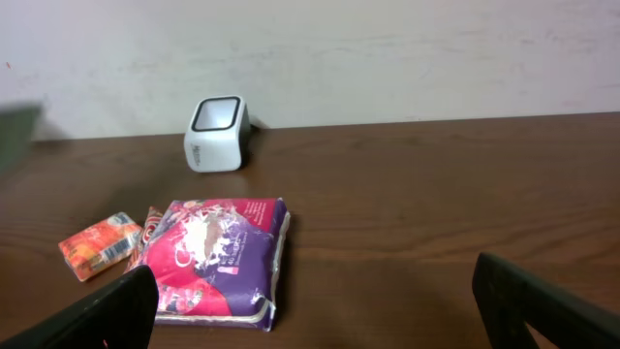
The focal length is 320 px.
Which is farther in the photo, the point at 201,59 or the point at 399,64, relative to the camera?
the point at 201,59

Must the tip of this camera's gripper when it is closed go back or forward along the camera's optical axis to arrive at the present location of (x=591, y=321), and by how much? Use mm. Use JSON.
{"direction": "back", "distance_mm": 37}

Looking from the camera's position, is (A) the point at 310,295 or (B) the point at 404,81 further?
(B) the point at 404,81

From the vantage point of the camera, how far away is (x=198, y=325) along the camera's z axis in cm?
27.3

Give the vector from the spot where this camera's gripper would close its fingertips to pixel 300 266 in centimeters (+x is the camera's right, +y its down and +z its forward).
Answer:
(-0.6, 5.9, 22.3)

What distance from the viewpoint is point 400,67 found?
529 mm

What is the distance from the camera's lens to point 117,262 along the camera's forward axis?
340 millimetres

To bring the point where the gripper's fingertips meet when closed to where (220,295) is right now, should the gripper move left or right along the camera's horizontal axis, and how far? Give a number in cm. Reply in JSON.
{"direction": "left", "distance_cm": 6.5}

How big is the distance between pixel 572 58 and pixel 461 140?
0.214m

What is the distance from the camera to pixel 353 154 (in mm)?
500

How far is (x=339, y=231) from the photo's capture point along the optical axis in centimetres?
35.5

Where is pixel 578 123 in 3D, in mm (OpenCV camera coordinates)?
(445, -81, 509)

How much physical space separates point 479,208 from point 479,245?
62mm

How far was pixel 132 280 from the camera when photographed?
83mm

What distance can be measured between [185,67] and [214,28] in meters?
0.094

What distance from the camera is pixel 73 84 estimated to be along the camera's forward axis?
0.622 meters

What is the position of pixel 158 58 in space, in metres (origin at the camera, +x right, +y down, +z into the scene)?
(-0.273, -0.210, 0.574)

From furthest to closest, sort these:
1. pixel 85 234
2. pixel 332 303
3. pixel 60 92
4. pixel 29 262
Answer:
pixel 60 92 > pixel 29 262 > pixel 85 234 > pixel 332 303

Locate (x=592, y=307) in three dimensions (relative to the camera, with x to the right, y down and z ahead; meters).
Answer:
(0.057, 0.027, 0.062)

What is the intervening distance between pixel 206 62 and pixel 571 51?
600mm

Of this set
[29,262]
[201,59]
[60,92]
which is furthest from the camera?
[60,92]

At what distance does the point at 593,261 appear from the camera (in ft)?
0.936

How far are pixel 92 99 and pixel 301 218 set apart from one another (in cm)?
54.0

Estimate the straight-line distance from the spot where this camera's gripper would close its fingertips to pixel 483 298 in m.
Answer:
0.052

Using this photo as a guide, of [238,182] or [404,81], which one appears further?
[404,81]

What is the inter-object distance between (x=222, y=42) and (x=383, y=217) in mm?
407

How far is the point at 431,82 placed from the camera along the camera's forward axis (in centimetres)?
53.6
